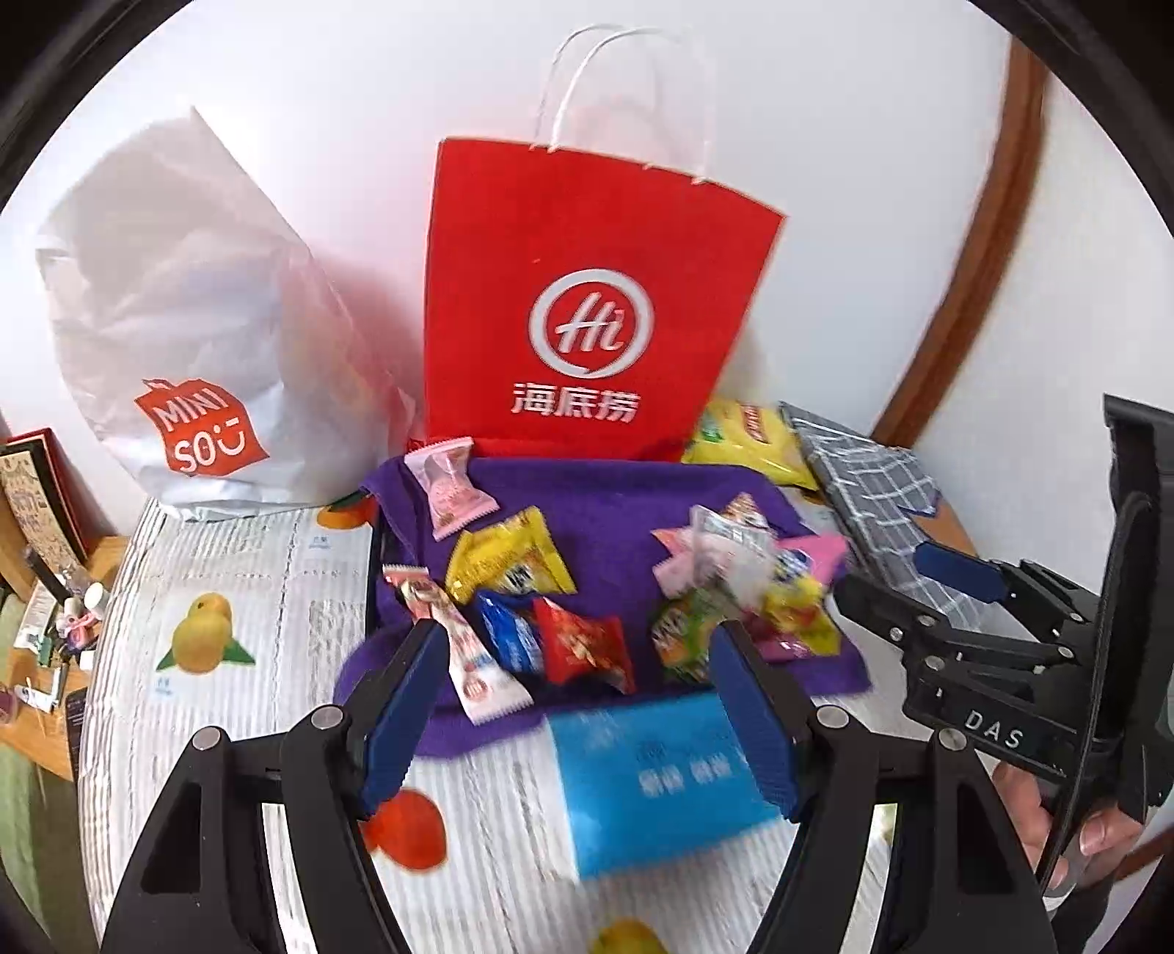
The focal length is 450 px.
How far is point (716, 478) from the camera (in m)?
0.406
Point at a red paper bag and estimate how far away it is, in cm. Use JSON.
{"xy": [587, 295], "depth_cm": 27.2}
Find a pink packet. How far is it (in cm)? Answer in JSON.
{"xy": [450, 486], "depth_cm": 32.8}
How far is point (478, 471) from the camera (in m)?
0.348
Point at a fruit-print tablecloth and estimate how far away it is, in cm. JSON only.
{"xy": [243, 588], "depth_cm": 25.9}
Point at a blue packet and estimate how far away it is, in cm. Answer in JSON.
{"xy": [654, 778], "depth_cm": 18.6}
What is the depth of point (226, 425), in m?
0.229
